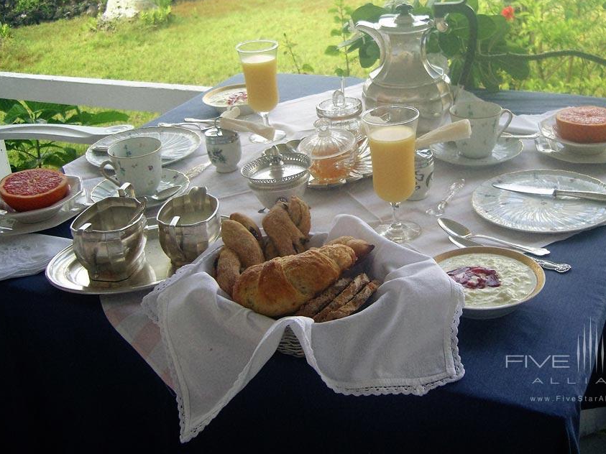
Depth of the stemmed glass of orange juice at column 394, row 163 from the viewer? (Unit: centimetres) 135.2 centimetres or so.
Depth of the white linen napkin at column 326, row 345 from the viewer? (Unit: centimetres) 109.7 centimetres or so.
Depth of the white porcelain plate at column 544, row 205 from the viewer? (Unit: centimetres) 139.8 centimetres or so.
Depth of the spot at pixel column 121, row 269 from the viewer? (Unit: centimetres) 126.5 centimetres or so.
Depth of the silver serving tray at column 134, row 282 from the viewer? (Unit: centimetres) 126.8 centimetres or so.
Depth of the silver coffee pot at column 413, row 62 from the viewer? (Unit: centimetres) 161.0 centimetres or so.
